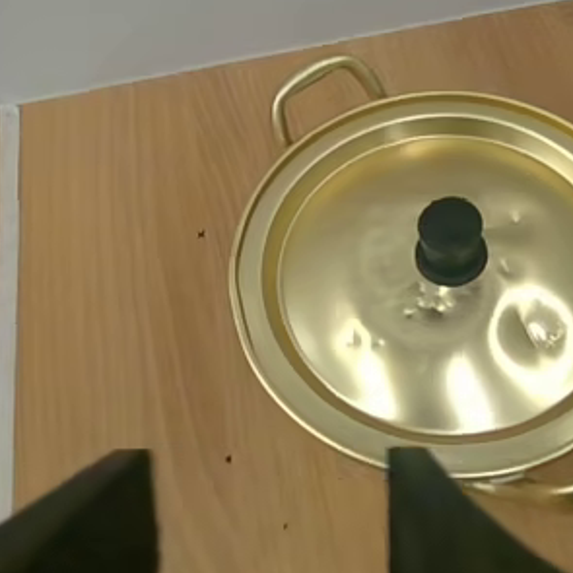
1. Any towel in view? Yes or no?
no
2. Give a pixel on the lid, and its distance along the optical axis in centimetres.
(x=494, y=340), 27.6 cm
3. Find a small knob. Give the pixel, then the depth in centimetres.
(x=449, y=239), 26.7 cm
